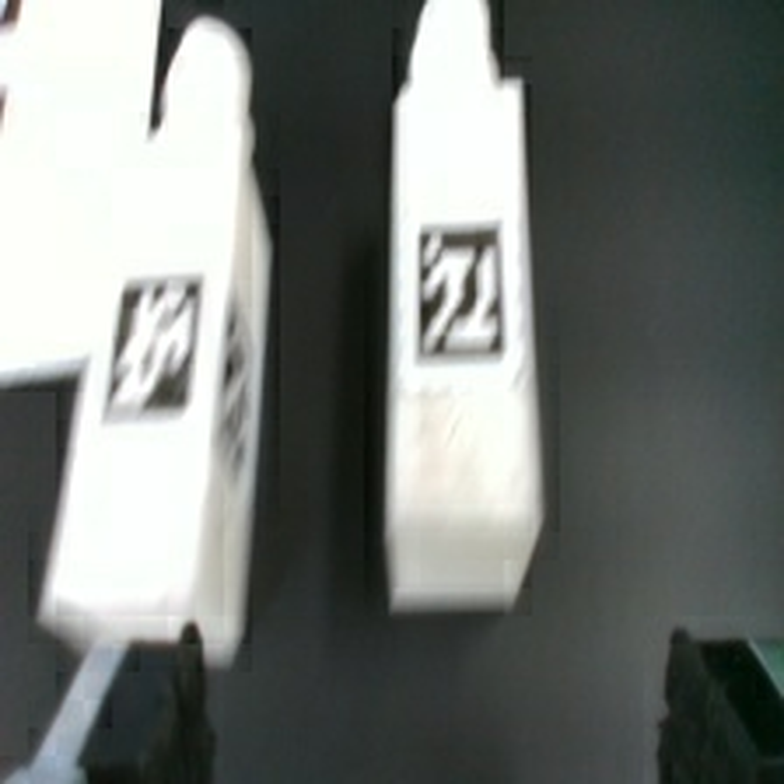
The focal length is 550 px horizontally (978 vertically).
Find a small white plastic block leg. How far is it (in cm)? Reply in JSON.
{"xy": [463, 470], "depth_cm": 11.4}
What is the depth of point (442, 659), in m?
0.13
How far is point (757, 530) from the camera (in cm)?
14.0
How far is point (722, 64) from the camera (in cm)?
17.6
